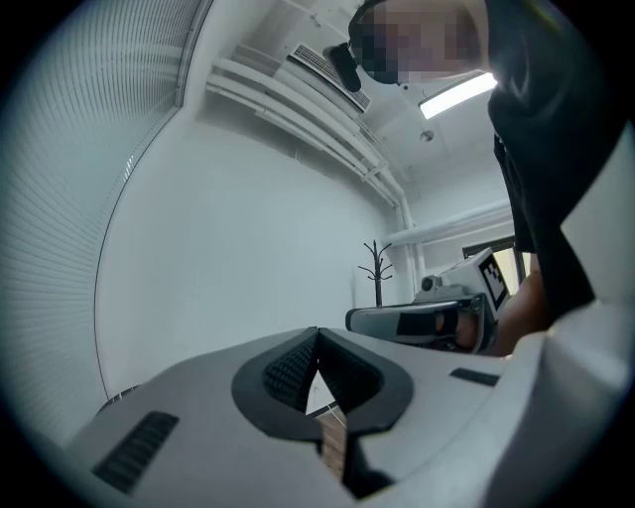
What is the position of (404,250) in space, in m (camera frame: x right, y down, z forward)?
(1.515, -0.051, 2.422)

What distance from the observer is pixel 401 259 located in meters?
2.44

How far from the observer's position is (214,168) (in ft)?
2.96

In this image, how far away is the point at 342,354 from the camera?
0.08m

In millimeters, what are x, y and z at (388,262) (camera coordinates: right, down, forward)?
(1161, 149, 2335)

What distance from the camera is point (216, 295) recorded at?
0.81 m

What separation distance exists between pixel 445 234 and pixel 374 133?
1898mm

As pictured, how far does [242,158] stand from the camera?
1.07 metres

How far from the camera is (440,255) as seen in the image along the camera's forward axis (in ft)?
7.09

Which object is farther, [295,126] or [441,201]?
[441,201]

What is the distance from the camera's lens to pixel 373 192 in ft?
8.29

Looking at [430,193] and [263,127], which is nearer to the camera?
[263,127]

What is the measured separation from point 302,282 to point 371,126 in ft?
7.70

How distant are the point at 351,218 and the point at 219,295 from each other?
1.68 meters

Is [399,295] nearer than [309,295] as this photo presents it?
No

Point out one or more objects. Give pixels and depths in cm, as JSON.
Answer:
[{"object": "coat rack", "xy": [375, 273], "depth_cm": 149.5}]

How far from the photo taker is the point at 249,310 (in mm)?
919

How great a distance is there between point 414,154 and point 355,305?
8.970 ft
